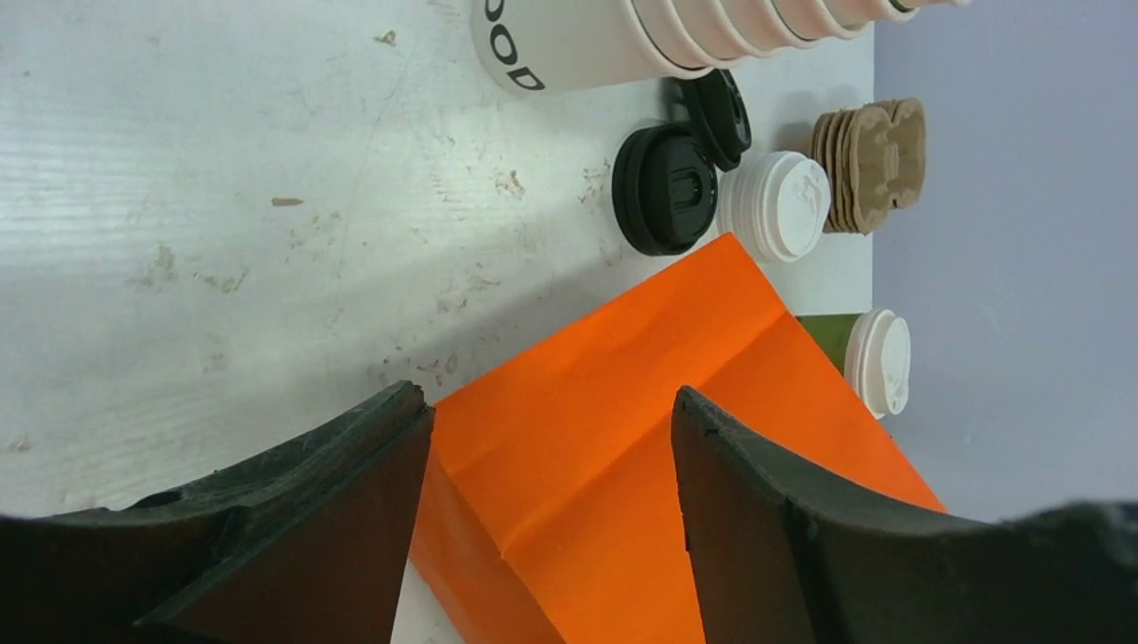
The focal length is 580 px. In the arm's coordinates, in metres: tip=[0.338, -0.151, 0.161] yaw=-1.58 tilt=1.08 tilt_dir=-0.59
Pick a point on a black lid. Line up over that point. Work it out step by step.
Black lid: pixel (666, 181)
Spot straight below the gripper: (312, 350)
Gap right in the image ~ 0.208 m
Gap up in the image ~ 0.098 m
Image right, in the arm's axes = (cos(yaw), sin(yaw)) = (cos(-1.58), sin(-1.58)) = (-0.009, -1.000)
Image up, in the arm's axes = (-sin(yaw), cos(yaw)) = (1.000, -0.009)
Move = gap right * image right + gap up * image up = 0.208 * (-0.009, -1.000) + 0.098 * (1.000, -0.009) = (0.096, -0.209) m
New position = tip + move = (0.338, -0.151) + (0.096, -0.209) = (0.434, -0.360) m
Length of the move = sqrt(0.096**2 + (-0.209)**2) = 0.230 m
Lined up before moving (within 0.02 m)? 0.230 >= 0.02, so no
